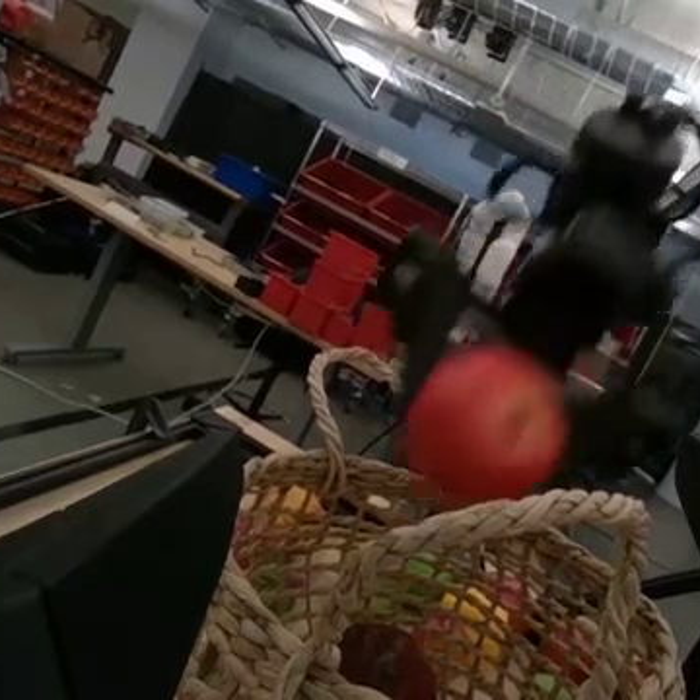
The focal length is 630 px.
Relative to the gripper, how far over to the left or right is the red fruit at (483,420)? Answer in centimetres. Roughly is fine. right by 2
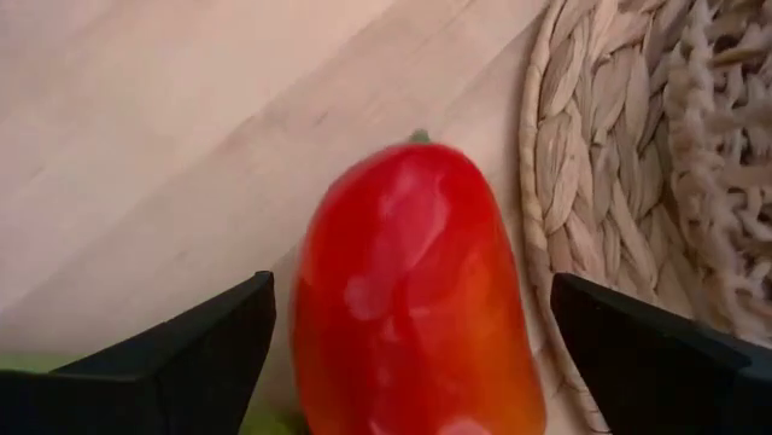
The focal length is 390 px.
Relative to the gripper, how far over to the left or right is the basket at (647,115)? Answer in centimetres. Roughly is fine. right by 10
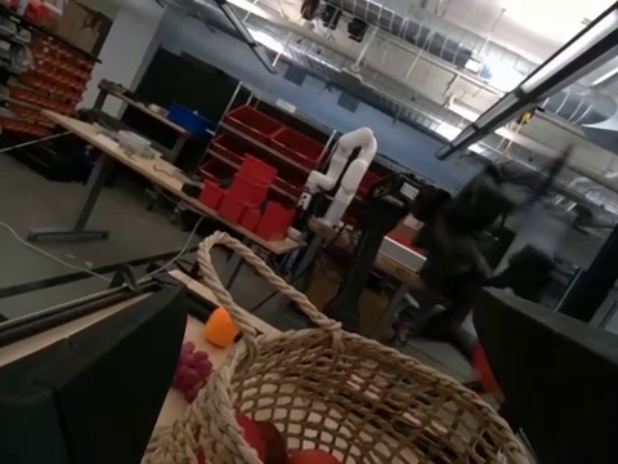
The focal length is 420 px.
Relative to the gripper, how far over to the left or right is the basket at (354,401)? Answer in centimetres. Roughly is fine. right by 5
